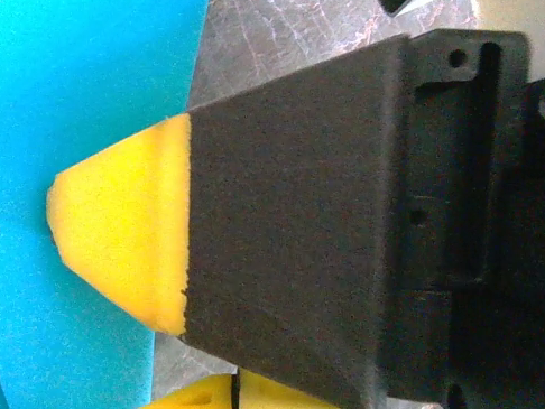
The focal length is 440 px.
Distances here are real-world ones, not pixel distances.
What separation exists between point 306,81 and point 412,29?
163 mm

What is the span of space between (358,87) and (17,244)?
2.79 inches

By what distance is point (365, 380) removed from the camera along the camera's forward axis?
6.7 centimetres

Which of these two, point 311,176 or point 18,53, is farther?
point 18,53

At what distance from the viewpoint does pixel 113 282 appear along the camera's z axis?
71mm

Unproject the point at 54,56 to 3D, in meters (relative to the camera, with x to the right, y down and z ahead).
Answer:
(-0.047, -0.032, 0.093)

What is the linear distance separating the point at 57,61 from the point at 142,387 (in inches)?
3.06

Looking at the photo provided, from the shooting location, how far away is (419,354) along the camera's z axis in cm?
7.4

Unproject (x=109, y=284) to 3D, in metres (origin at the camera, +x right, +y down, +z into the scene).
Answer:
(-0.027, 0.013, 0.072)

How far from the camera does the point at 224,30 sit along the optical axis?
12.8cm

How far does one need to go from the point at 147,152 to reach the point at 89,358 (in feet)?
0.179

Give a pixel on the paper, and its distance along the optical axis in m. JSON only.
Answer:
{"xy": [30, 127], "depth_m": 0.088}

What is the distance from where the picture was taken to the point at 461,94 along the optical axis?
0.075 m

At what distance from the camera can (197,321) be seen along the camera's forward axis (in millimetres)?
67

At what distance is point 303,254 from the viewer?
66 mm

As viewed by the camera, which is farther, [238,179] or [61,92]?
[61,92]

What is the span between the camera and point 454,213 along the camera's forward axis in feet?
0.248
